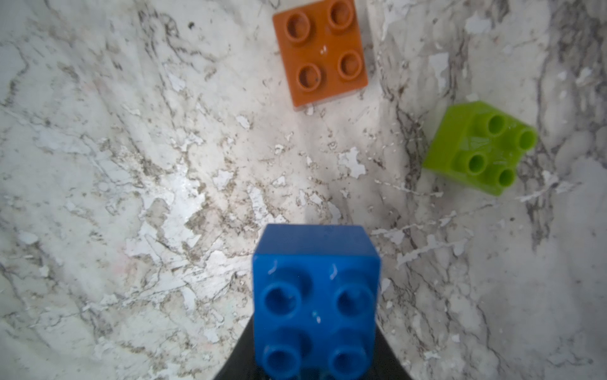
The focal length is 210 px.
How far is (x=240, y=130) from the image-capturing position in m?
0.106

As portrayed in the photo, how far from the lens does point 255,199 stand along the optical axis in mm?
113

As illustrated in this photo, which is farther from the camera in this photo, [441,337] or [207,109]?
[441,337]

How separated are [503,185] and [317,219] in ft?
0.289

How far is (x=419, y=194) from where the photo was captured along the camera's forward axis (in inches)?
4.67

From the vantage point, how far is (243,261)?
4.76 inches

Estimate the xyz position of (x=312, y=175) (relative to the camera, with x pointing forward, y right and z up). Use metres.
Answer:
(0.113, 0.004, 0.006)

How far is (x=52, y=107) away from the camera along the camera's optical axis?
99mm

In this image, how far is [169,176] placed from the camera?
0.108 metres

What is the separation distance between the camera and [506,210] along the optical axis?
0.124m

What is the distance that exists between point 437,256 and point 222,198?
128 millimetres

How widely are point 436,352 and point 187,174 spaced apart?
0.188 m

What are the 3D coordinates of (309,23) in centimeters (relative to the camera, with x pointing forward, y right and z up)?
(7.6, 0.2, 5.5)

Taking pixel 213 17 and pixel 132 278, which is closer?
pixel 213 17

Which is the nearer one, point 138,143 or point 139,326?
point 138,143

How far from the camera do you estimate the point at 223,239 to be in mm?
117

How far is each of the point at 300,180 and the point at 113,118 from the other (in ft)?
0.307
